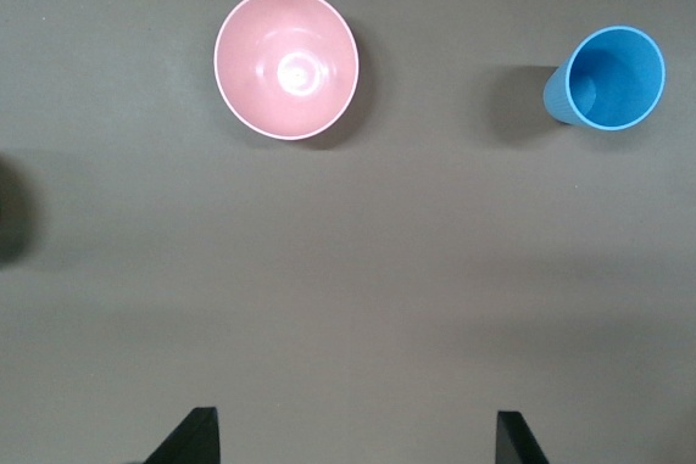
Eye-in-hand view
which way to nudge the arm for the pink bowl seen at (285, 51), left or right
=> left
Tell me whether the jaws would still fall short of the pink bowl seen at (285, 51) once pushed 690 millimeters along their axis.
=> no
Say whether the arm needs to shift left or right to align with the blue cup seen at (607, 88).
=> right
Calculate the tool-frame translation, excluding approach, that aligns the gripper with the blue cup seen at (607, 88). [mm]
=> right 227 millimeters; up 184 millimeters
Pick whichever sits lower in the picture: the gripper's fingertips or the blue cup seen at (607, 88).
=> the gripper's fingertips
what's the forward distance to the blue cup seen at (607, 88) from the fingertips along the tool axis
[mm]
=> 324 millimeters
